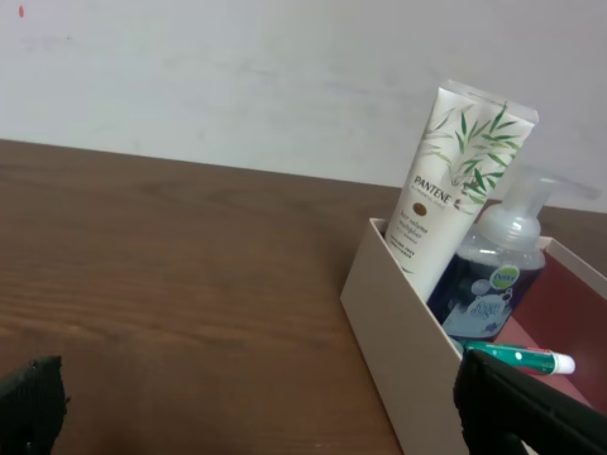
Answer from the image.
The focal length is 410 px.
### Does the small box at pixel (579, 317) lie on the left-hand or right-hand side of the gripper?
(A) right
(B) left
(A) right

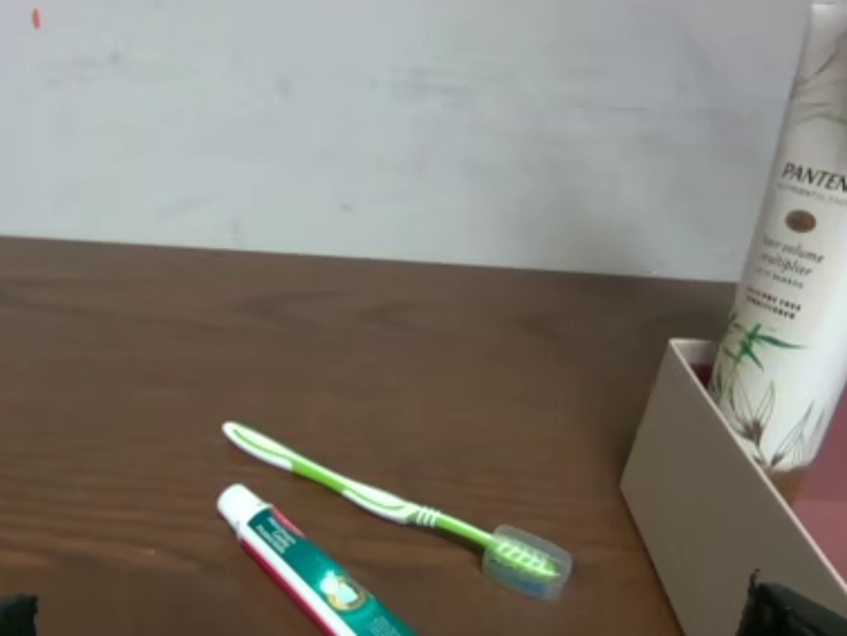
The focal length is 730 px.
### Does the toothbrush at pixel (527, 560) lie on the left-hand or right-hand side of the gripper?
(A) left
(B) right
(B) right

